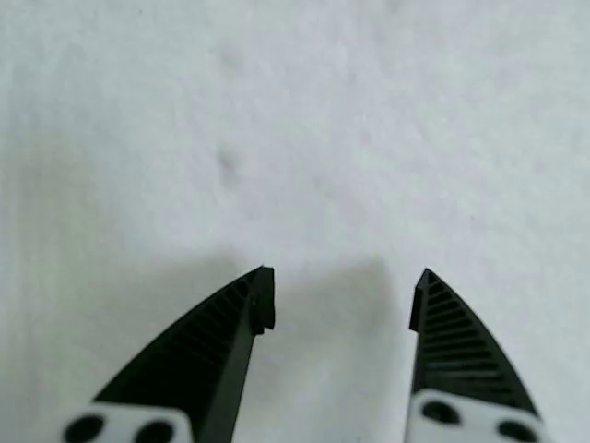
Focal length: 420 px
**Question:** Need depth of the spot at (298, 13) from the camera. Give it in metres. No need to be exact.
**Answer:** Estimated at 0.15 metres.

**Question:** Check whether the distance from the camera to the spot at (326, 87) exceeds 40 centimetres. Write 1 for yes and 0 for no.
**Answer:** 0

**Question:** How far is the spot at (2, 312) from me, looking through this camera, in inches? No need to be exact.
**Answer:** About 6 inches.

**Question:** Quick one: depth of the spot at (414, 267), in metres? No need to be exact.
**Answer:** About 0.14 metres.

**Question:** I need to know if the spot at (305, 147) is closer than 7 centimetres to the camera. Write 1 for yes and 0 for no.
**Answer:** 0

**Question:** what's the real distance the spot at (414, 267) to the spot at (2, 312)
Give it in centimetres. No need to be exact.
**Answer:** Roughly 15 centimetres.

